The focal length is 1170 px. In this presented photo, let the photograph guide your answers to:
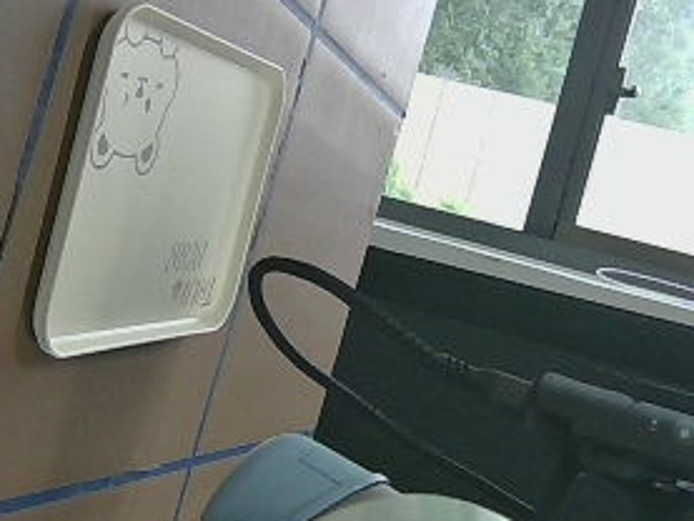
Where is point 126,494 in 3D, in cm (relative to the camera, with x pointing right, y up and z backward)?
(-16.8, -17.8, -88.8)

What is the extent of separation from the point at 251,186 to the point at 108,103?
275 mm

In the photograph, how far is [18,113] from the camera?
61.6 centimetres

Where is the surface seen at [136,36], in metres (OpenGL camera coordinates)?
(-0.129, 0.138, -0.713)

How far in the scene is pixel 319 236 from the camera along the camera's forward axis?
1194 mm

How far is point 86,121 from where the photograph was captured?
26.64 inches

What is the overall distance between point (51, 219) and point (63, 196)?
0.016m

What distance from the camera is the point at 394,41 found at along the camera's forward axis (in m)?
1.278

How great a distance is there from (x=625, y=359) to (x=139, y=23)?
145.2cm

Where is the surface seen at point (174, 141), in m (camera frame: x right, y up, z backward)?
(-0.120, 0.083, -0.806)

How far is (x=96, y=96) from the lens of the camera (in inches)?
26.67

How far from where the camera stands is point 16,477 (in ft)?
2.353

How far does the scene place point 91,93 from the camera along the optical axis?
67.5cm

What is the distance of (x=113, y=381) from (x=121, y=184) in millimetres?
151

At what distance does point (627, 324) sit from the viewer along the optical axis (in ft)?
6.589

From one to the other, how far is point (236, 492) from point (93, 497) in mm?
373

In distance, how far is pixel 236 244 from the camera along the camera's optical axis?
97.1 centimetres
